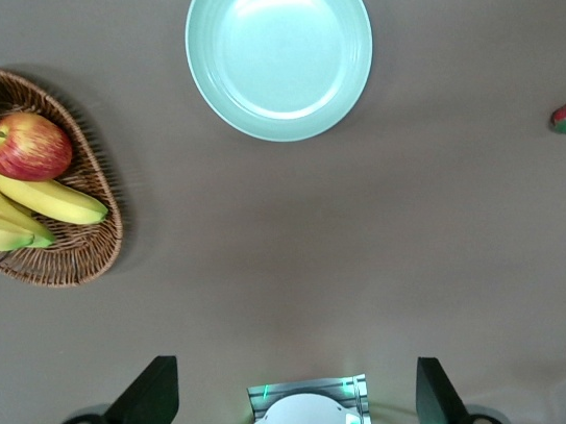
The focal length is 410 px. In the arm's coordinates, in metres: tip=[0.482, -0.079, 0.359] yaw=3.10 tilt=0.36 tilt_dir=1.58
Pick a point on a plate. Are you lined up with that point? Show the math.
Plate: pixel (280, 33)
Going straight down, the gripper lands at: (308, 139)
Offset right in the picture: about -0.026 m
Offset up in the picture: about 0.112 m
Picture right, in the arm's axes = (cos(yaw), sin(yaw)) = (cos(3.10), sin(3.10)) = (-0.999, 0.042)
Picture up, in the arm's axes = (-sin(yaw), cos(yaw)) = (-0.042, -0.999)
Move = offset right * picture right + offset up * picture up = -0.026 * (-0.999, 0.042) + 0.112 * (-0.042, -0.999) = (0.021, -0.113) m
Target = tip + move = (0.482, -0.079) + (0.021, -0.113) = (0.503, -0.192) m
Distance to move = sqrt(0.021^2 + (-0.113)^2) = 0.115 m
Lined up (within 0.02 m)? 0.115 >= 0.02, so no
